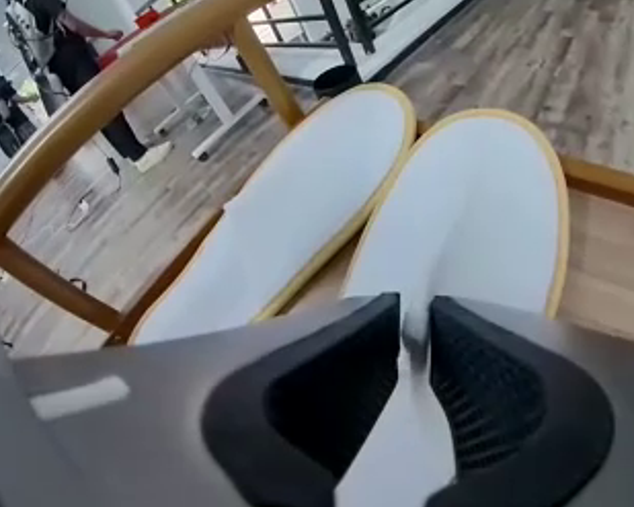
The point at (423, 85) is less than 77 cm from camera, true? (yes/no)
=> no
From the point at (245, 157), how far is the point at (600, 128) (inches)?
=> 65.3 in
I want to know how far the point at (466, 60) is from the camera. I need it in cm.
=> 124.2 cm
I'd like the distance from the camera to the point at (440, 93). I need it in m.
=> 1.211 m
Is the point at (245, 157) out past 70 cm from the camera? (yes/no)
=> yes
